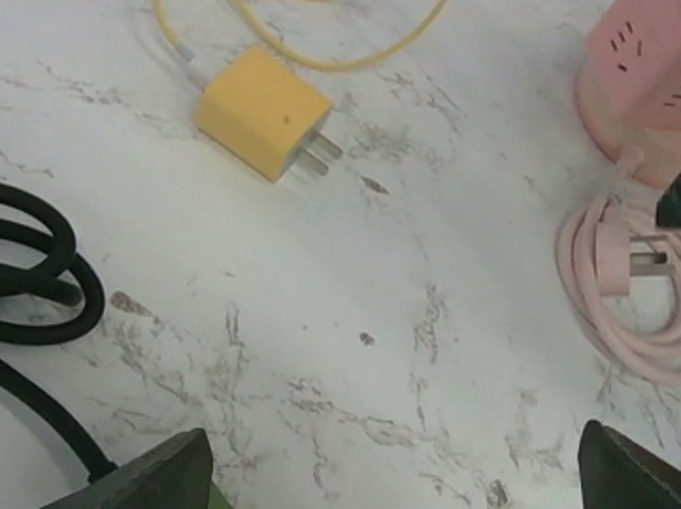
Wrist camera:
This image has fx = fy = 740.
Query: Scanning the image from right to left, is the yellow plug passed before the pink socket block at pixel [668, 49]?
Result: No.
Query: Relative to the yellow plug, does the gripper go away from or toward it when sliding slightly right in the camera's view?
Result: Away from.
